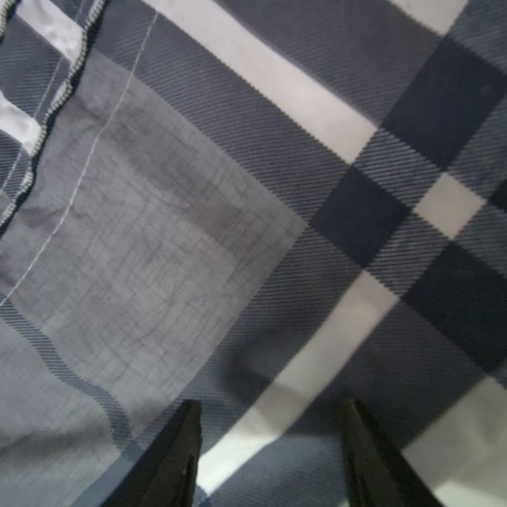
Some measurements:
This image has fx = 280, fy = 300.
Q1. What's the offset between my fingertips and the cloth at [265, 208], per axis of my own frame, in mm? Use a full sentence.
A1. Relative to the gripper's fingertips, the cloth at [265, 208] is positioned 1 millimetre left, 58 millimetres up and 28 millimetres forward.

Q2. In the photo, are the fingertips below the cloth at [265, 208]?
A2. Yes.

